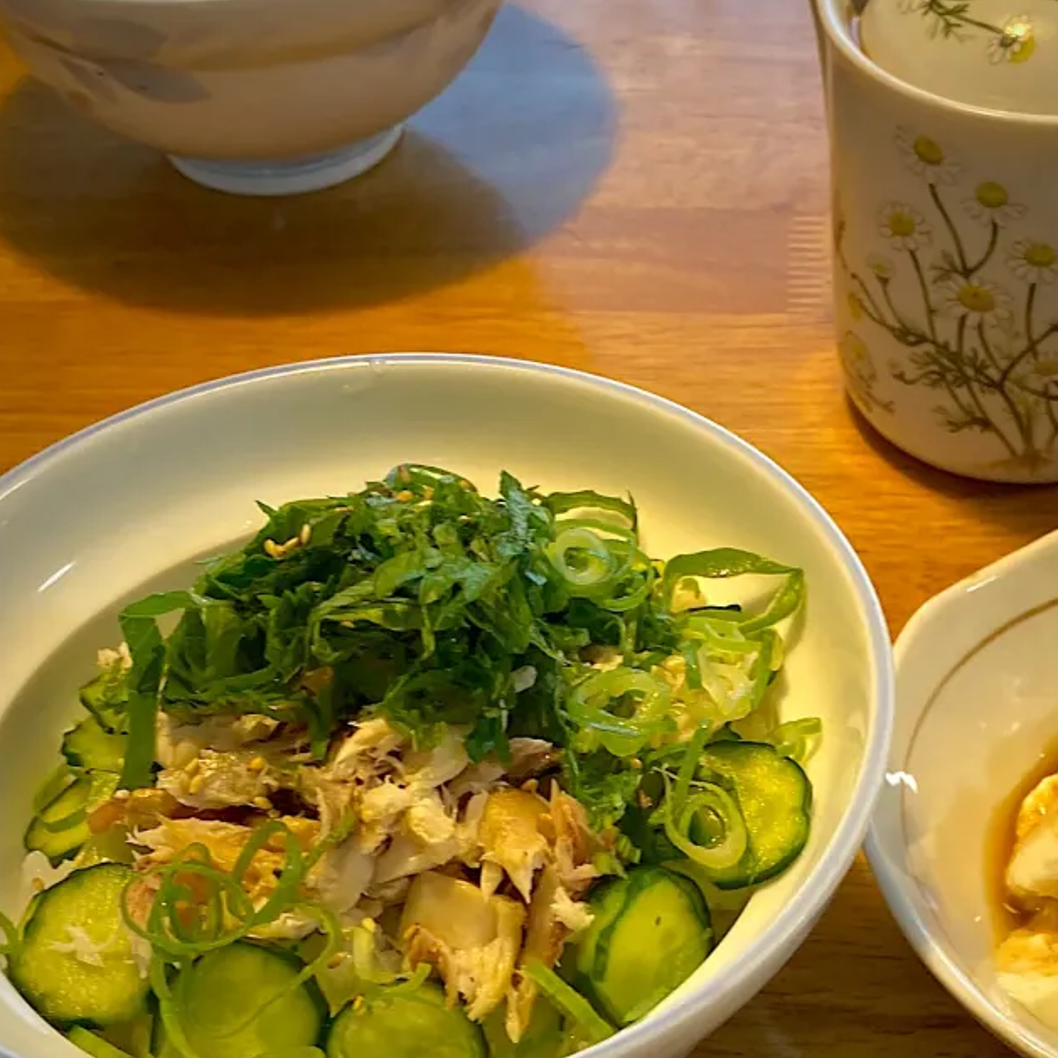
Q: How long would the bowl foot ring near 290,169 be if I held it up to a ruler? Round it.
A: 6 cm
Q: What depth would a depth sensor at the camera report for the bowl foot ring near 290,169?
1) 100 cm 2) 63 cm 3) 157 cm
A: 2
